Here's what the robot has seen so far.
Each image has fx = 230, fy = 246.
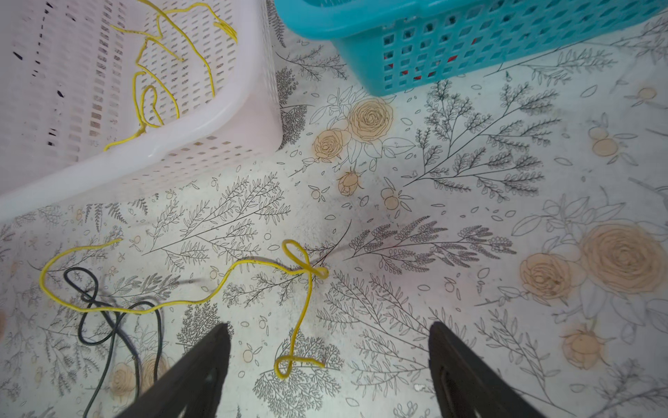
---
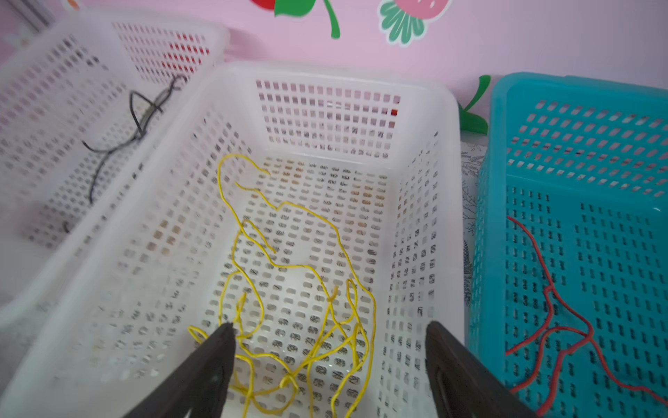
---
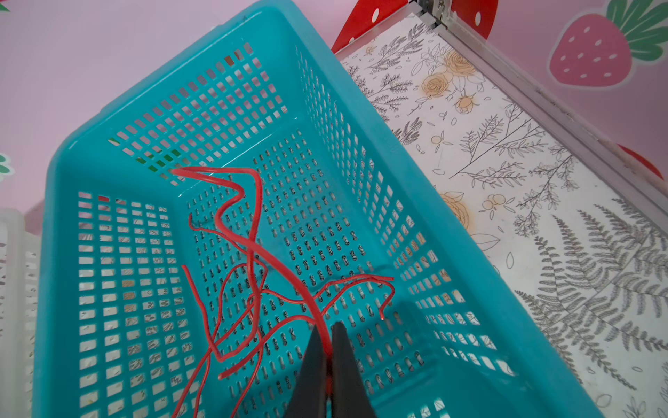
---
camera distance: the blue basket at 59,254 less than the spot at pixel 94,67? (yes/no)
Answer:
Yes.
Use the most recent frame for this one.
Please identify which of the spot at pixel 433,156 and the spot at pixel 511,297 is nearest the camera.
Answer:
spot at pixel 511,297
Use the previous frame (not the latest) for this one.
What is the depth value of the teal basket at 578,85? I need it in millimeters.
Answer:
212
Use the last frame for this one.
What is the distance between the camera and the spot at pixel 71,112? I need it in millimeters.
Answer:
248
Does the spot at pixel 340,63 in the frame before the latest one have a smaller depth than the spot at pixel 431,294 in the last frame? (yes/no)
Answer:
No.
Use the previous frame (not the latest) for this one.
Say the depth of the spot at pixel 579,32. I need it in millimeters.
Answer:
226
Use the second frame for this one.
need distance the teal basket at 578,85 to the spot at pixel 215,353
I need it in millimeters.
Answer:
332
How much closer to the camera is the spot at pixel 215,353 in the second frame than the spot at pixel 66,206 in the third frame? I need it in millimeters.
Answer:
120
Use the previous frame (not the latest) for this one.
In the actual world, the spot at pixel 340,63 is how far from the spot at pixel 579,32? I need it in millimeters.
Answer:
251
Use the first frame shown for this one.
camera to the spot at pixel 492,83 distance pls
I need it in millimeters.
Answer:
179
